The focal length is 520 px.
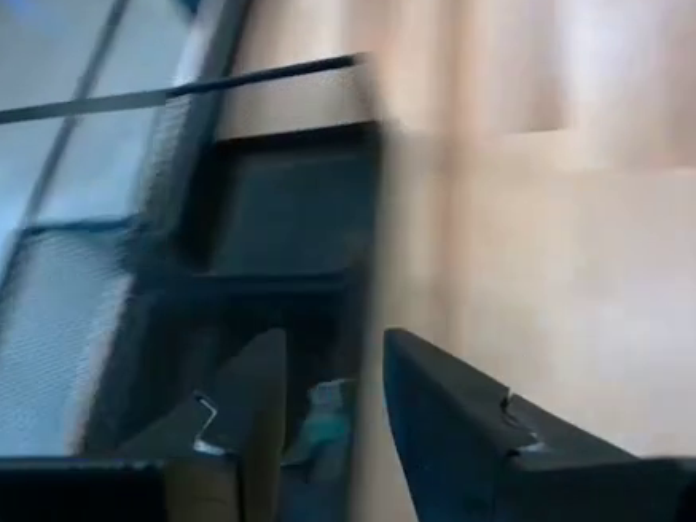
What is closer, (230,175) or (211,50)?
(230,175)

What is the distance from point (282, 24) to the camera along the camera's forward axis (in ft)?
1.098

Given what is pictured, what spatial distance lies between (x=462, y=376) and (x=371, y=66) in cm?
24.8

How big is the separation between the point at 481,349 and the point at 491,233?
53 mm

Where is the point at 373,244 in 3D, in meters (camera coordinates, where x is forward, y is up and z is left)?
(0.248, 0.008, -0.011)

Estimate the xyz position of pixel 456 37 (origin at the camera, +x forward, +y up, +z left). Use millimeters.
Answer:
(286, 121, -58)

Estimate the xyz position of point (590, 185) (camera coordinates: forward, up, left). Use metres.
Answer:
(0.231, 0.032, -0.102)

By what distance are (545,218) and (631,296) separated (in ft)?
0.150

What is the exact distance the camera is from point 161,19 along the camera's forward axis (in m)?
1.949

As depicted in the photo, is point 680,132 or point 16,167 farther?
point 16,167

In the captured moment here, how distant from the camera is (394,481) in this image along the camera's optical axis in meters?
0.203

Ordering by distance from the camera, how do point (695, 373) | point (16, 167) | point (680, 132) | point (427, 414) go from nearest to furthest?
point (427, 414)
point (695, 373)
point (680, 132)
point (16, 167)

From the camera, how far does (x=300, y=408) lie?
217 mm

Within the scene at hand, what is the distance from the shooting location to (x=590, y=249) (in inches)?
8.64

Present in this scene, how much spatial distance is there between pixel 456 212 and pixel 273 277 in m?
0.092

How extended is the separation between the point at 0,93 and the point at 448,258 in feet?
8.226

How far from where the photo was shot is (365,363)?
8.84 inches

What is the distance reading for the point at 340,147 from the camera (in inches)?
10.76

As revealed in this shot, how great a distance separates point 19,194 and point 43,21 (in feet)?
3.273

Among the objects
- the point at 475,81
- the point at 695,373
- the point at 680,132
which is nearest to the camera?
the point at 695,373

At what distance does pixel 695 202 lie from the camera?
0.707ft

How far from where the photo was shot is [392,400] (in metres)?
0.099

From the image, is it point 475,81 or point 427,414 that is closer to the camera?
point 427,414
